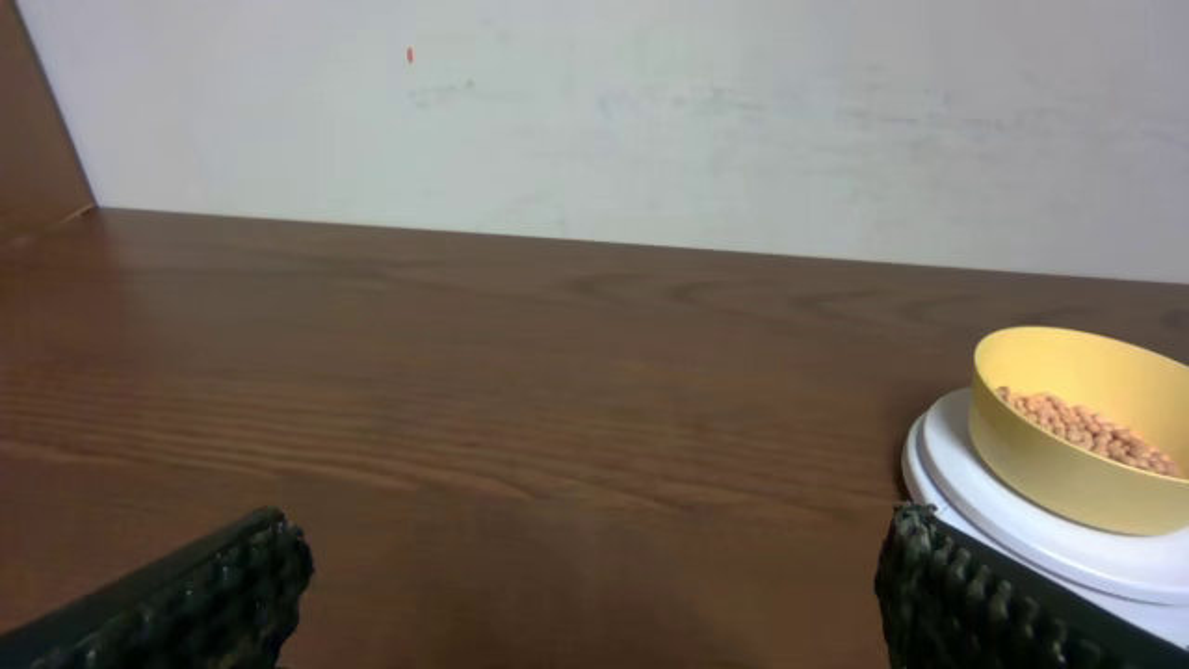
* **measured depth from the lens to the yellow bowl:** 311 mm
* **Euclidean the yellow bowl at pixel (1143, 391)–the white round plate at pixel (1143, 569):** 105 mm
